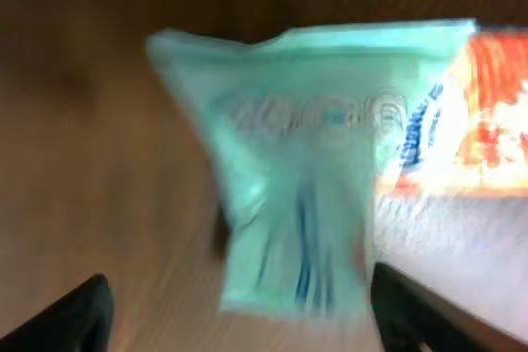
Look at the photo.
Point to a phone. I don't see a phone.
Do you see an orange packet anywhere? Yes.
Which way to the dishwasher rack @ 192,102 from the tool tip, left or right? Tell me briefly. No dishwasher rack in view, so I can't say.
